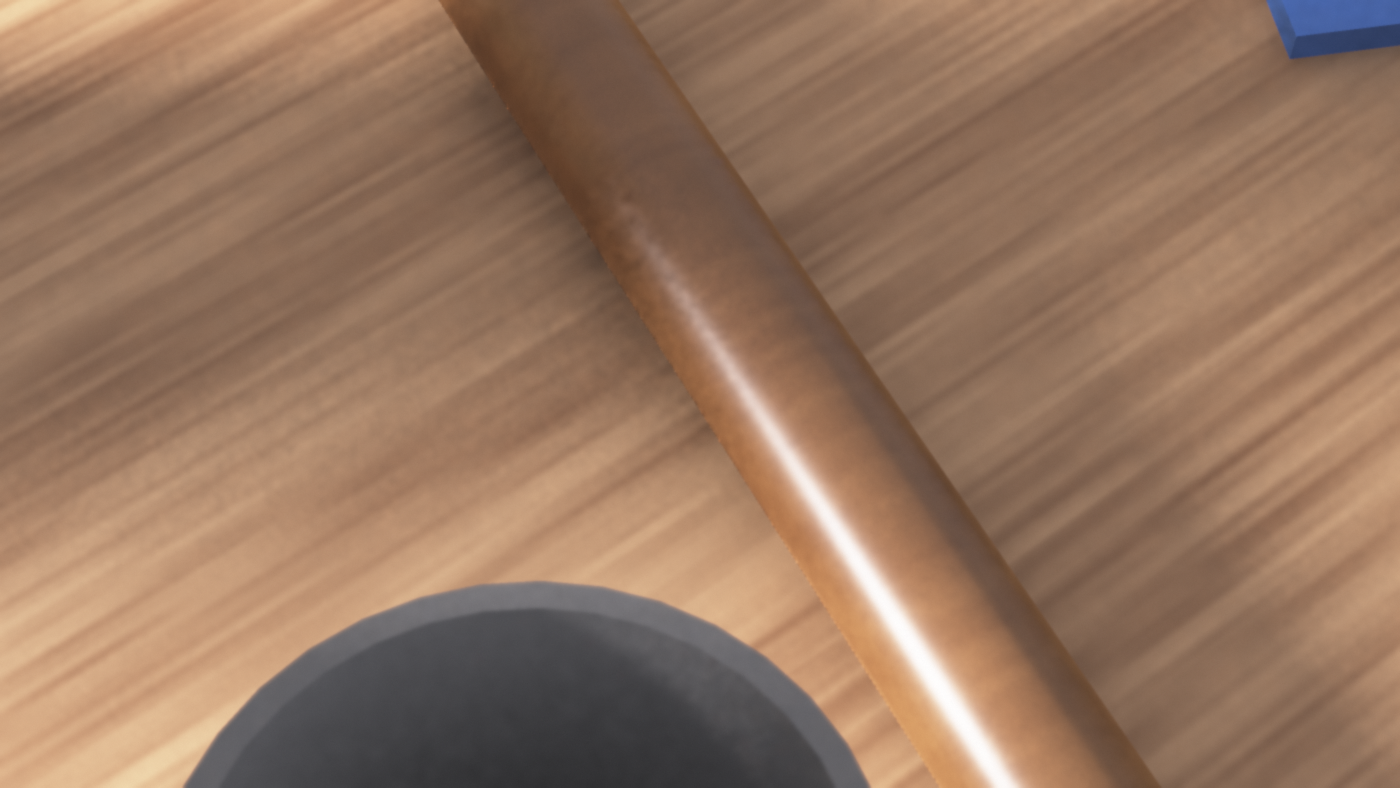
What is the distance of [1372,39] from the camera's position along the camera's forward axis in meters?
0.439

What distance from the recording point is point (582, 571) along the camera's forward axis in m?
0.381

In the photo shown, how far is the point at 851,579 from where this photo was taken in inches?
14.07

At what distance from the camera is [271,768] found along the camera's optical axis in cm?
24.5

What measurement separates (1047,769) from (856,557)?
0.041 metres

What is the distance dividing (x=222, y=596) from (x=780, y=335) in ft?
0.296

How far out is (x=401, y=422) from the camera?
0.396 m

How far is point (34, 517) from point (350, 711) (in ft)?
0.493

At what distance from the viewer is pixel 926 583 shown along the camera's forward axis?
1.153ft

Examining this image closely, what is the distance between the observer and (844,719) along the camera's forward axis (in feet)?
1.207

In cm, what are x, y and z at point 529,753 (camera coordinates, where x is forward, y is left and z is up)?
(26.8, 1.8, -3.7)

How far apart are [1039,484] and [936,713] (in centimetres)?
5.7

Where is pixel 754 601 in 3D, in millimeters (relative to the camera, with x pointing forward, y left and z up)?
(379, -8, -30)

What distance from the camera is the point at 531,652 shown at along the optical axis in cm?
25.4

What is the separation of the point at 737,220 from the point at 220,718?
105 millimetres

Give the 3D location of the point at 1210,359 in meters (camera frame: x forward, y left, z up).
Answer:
(0.404, -0.080, 0.005)

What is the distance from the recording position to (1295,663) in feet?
1.227

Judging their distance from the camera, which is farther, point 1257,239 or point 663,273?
point 1257,239

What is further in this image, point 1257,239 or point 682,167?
point 1257,239

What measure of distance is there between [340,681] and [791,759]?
4.4 cm
